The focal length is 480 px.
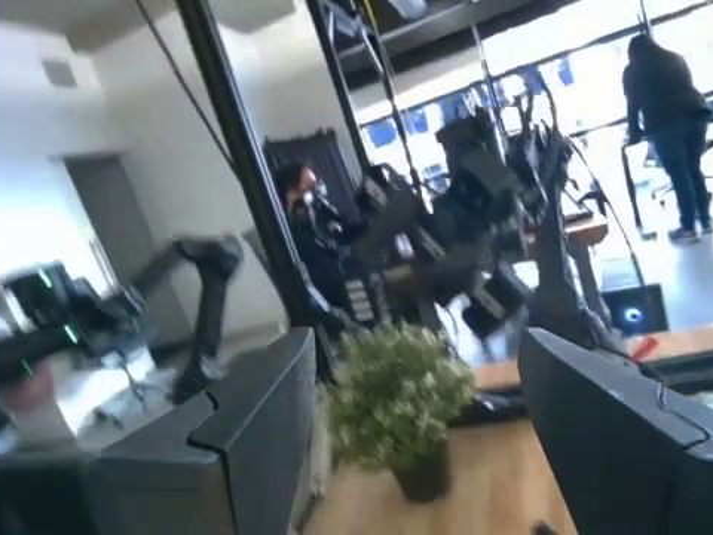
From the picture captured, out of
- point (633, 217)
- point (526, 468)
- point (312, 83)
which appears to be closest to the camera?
point (526, 468)

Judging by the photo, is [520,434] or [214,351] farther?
[214,351]

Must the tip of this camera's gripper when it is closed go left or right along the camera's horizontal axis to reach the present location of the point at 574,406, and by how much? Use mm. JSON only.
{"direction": "right", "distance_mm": 21}

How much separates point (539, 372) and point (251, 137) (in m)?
0.65

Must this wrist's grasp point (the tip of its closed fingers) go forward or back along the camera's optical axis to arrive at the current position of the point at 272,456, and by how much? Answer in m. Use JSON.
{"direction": "back", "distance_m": 0.034}

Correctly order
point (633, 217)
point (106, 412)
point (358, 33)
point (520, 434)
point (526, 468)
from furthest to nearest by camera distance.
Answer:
point (633, 217) > point (106, 412) > point (358, 33) > point (520, 434) > point (526, 468)

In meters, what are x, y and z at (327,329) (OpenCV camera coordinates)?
(-0.042, 0.092, 0.730)

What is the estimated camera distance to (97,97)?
4486mm

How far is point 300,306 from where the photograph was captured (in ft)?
2.37

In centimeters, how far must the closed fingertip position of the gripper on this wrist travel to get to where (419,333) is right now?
47.4

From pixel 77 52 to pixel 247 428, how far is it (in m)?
5.38

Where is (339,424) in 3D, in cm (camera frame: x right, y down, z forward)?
(-1.8, 17.4, 53.7)

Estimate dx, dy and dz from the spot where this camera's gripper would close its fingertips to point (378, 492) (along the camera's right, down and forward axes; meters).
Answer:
(0.012, 0.281, 0.530)

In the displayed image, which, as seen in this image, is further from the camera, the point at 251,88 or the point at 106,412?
the point at 251,88

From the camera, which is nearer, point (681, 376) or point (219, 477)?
point (219, 477)

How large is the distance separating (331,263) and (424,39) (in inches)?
139.13

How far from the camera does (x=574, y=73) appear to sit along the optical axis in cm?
439.3

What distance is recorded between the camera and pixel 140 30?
4.26 m

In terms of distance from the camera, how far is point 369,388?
525mm

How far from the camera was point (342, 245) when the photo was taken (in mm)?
2131

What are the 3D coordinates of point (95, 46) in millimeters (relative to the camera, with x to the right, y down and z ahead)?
(-2320, -1969, 4402)

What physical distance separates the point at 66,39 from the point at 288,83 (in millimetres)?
1949

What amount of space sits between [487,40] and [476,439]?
475.1 centimetres

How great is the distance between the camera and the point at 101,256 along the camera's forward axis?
420.1cm

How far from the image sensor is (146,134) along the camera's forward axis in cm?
444.4

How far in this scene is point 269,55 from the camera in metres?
4.62

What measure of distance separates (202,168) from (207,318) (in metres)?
3.78
